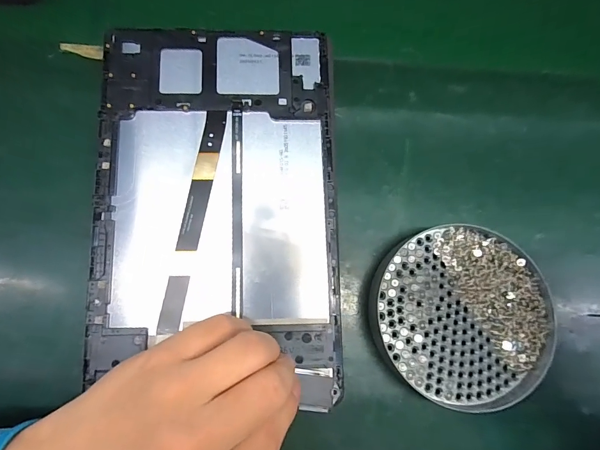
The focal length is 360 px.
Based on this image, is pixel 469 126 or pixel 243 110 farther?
pixel 469 126

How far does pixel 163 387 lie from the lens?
145 mm

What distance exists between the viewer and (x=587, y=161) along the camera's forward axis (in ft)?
0.948

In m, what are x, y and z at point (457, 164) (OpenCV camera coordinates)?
(0.116, -0.045, 0.278)

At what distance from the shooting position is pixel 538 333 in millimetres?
245

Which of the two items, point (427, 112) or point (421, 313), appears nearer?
point (421, 313)

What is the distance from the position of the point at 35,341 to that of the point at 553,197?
375mm

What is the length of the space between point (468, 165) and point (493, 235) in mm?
57

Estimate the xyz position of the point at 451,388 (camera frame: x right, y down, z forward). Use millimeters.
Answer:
(95, 103, 237)

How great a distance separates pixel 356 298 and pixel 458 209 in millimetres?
99

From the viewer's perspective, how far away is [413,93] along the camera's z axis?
0.282m

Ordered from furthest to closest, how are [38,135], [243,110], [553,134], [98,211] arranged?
[553,134], [38,135], [243,110], [98,211]

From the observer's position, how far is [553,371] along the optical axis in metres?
0.262

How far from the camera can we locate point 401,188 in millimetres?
269

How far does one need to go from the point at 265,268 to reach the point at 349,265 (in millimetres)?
67

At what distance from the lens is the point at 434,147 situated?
0.915ft

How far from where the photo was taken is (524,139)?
0.289 m

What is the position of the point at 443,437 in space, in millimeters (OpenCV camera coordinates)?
(94, 140, 246)

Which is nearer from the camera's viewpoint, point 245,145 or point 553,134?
point 245,145

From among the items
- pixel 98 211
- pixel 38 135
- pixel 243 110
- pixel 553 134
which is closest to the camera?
pixel 98 211

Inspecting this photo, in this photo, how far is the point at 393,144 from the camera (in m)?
0.274

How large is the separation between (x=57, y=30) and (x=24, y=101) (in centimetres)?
5.8

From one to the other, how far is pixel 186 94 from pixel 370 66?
143 millimetres
